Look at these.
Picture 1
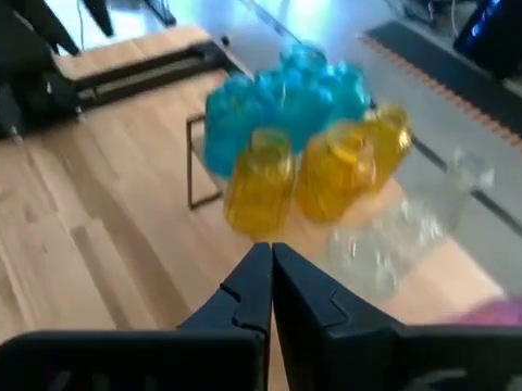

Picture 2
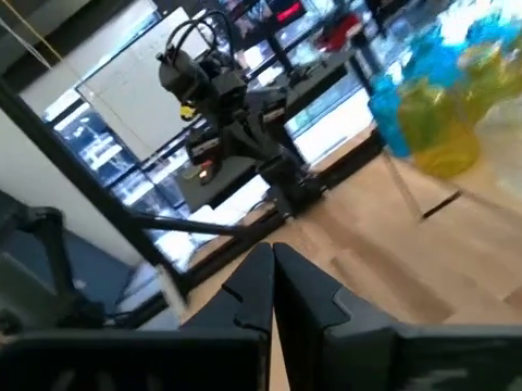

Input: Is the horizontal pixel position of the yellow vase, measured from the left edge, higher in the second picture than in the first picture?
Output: yes
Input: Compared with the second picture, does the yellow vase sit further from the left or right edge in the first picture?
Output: right
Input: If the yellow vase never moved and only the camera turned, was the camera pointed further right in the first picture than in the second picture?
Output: yes
